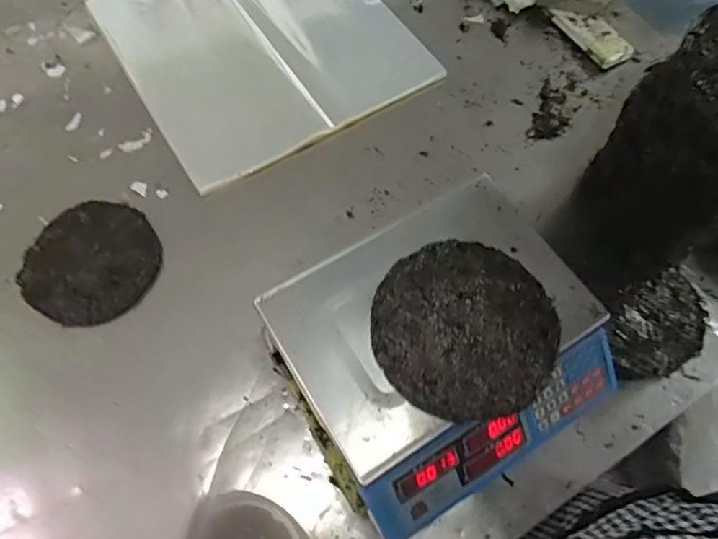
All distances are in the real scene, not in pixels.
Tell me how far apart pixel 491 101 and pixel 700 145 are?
0.537 m

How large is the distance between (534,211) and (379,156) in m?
0.289

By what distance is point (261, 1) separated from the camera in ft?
3.651

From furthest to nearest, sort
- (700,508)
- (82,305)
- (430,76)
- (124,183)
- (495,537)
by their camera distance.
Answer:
(430,76) → (124,183) → (82,305) → (495,537) → (700,508)

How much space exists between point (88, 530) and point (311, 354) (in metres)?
0.381

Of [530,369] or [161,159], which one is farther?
[161,159]

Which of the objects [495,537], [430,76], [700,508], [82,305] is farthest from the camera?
[430,76]

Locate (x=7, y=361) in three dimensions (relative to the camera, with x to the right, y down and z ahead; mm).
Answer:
(-487, 128, 744)

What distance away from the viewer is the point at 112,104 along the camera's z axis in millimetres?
952

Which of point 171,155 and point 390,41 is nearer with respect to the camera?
point 171,155

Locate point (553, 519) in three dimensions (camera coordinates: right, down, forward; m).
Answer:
(0.260, 0.332, 0.727)

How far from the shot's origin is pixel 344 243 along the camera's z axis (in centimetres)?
87.6

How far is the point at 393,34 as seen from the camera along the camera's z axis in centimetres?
109.5

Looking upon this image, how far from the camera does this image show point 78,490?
2.261 ft

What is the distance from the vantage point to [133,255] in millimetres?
803

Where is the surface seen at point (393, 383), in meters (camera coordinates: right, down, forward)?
(0.036, 0.119, 0.564)

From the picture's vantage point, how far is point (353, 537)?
0.678 metres

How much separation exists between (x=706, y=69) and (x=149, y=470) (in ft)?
2.635

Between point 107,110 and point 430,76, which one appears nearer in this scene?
point 107,110

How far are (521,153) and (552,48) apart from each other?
1.062 feet

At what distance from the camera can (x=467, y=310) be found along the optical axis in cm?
59.3

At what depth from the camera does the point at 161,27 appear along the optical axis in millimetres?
1056

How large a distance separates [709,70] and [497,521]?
582mm
